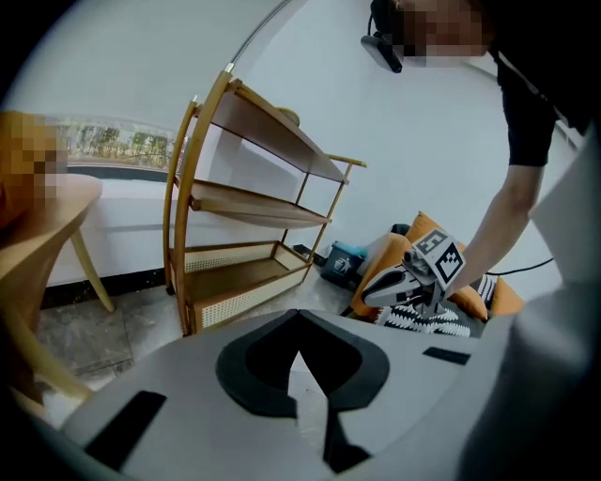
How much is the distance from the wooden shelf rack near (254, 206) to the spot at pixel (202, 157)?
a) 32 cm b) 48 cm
a
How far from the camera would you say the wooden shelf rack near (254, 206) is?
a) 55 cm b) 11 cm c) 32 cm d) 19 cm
c
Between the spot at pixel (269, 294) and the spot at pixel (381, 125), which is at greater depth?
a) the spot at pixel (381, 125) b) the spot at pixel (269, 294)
a
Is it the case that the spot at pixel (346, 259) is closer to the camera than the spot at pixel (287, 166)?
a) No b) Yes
a
